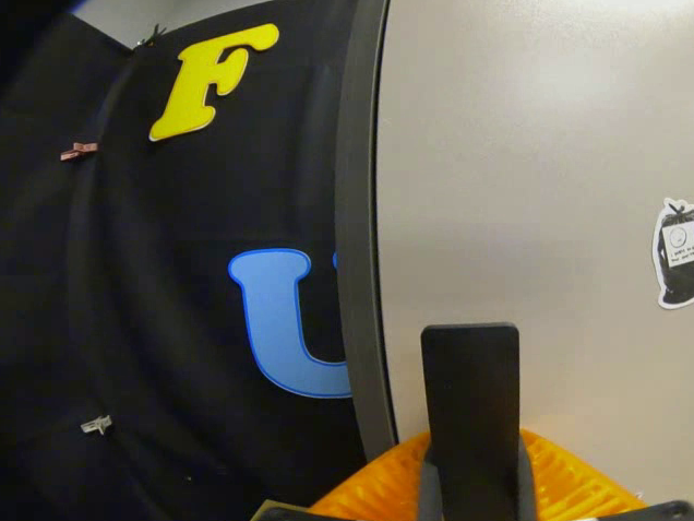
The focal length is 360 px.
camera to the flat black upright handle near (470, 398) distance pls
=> Approx. 97 mm.
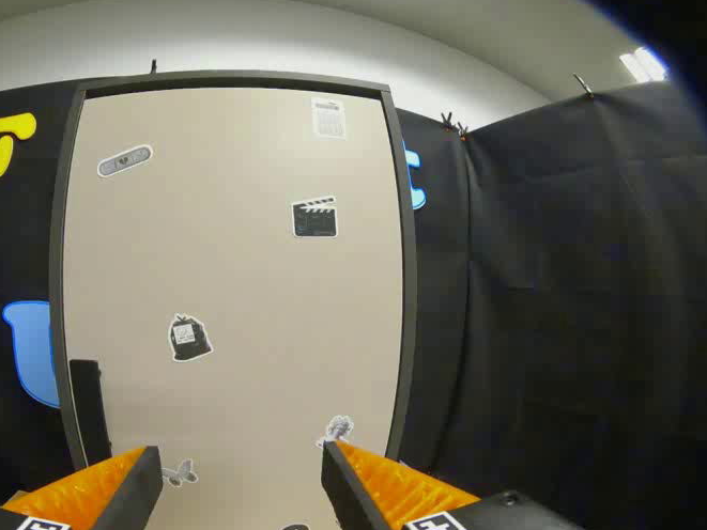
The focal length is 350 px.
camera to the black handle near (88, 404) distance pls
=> Approx. 253 mm.
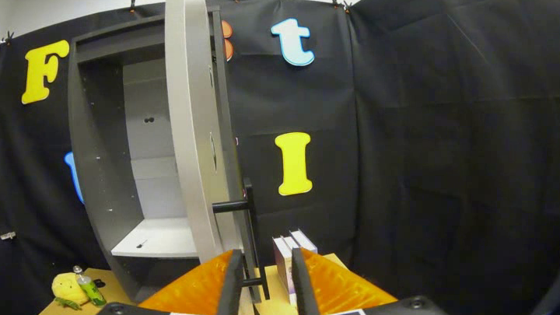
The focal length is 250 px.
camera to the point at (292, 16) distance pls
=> Approx. 1023 mm.
